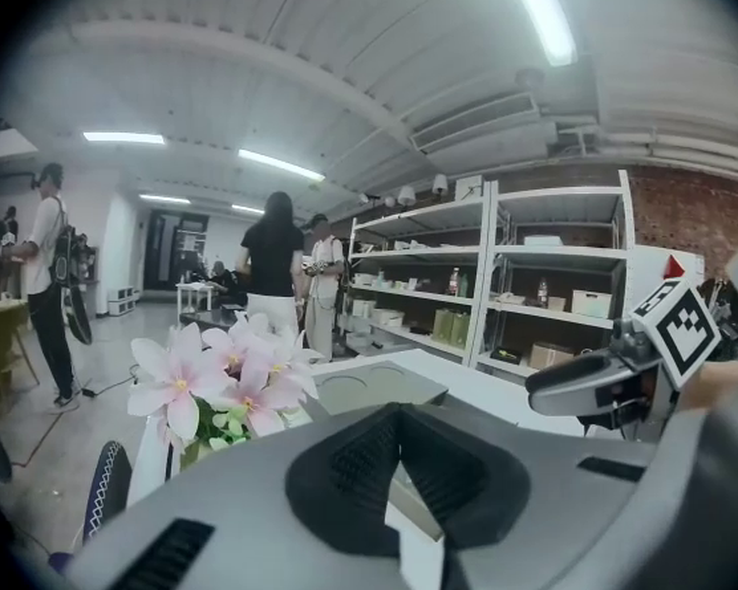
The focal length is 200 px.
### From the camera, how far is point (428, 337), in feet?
approx. 5.9 feet

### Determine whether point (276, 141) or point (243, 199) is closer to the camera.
point (276, 141)

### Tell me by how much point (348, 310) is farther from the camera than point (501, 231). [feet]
approx. 3.3 feet

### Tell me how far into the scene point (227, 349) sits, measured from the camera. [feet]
approx. 0.5 feet

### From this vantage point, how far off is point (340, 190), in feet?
approx. 12.4 feet

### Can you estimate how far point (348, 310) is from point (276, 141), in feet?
approx. 8.6 feet

